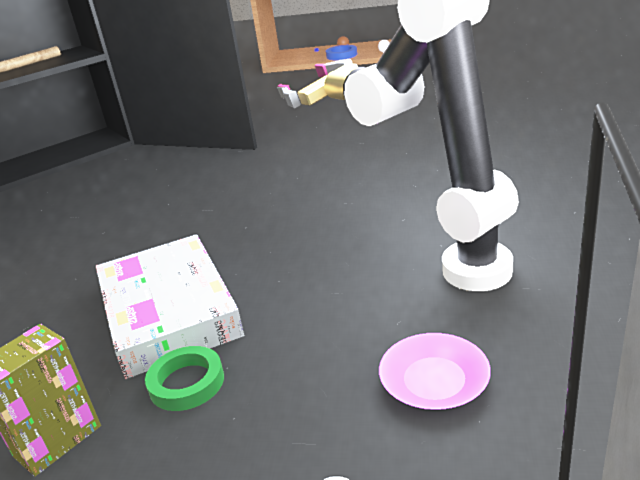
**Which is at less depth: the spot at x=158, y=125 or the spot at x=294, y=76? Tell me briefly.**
Closer: the spot at x=158, y=125

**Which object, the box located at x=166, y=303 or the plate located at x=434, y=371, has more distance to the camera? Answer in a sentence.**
That would be the box.

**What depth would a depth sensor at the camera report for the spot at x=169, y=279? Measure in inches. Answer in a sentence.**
The depth is 42.9 inches.

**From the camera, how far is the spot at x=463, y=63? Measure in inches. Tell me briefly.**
Depth: 35.6 inches.

